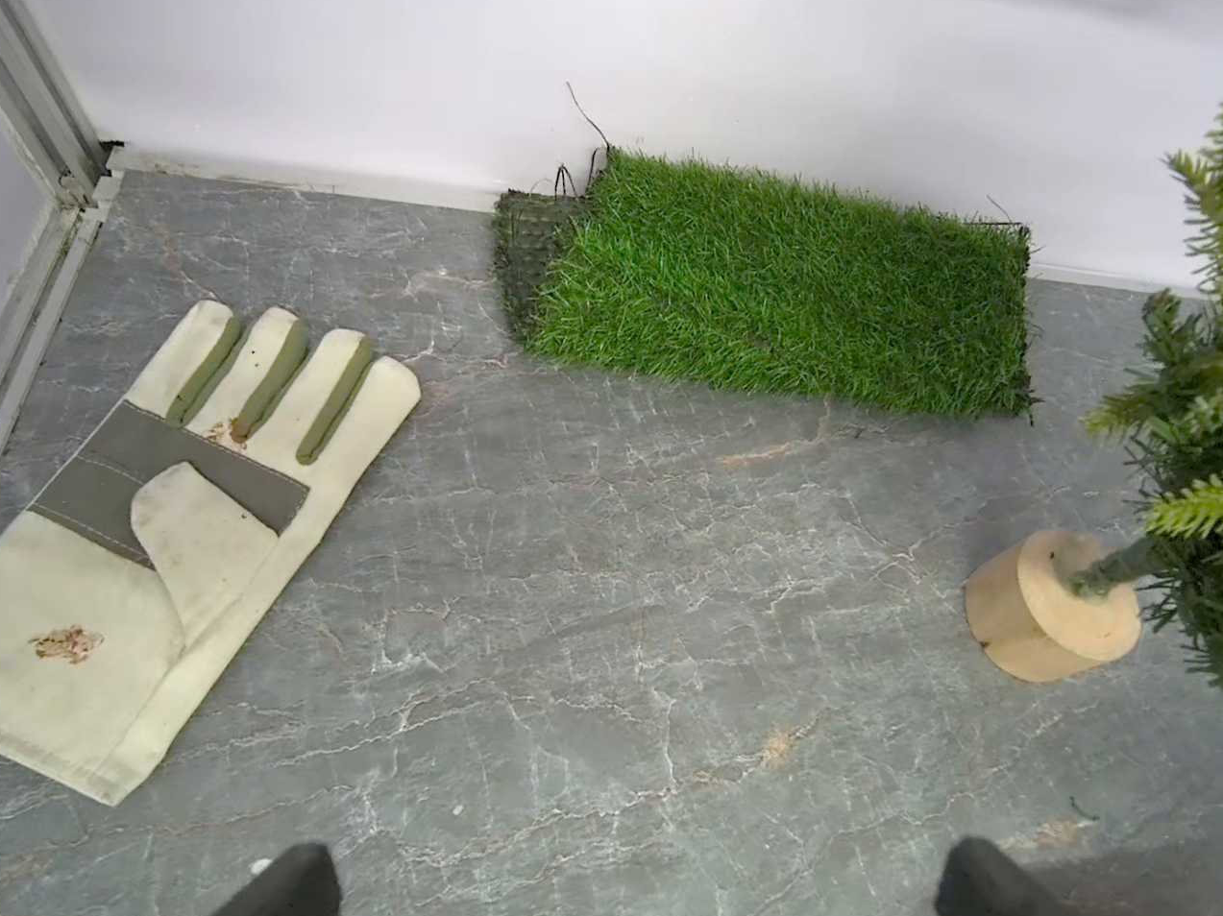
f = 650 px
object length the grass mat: 385 millimeters.
